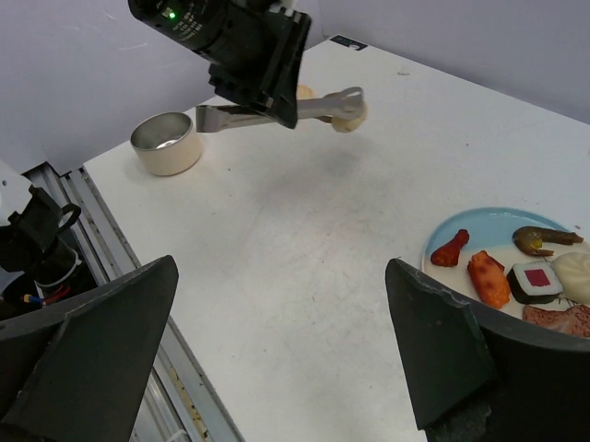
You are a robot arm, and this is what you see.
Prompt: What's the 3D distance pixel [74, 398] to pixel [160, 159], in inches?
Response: 23.5

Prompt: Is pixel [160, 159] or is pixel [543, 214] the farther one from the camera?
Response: pixel [160, 159]

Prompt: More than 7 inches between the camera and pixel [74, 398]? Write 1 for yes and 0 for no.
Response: 0

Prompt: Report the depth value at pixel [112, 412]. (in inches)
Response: 3.9

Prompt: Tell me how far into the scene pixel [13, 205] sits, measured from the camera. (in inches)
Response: 16.5

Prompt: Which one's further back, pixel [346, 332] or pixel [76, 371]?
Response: pixel [346, 332]

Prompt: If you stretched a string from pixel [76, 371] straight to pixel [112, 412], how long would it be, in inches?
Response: 1.0

